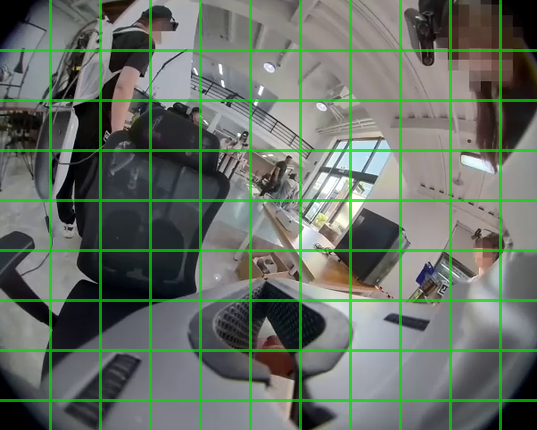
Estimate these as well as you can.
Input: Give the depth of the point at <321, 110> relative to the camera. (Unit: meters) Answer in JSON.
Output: {"estimate_m": 5.2}
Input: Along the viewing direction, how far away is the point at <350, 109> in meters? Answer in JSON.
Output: {"estimate_m": 4.5}
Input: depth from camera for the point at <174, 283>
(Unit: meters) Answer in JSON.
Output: {"estimate_m": 0.4}
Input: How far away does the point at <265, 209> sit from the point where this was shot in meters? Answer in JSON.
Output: {"estimate_m": 1.4}
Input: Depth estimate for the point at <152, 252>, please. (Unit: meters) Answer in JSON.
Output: {"estimate_m": 0.4}
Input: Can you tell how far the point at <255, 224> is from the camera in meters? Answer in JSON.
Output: {"estimate_m": 1.5}
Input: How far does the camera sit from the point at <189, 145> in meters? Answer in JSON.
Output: {"estimate_m": 0.4}
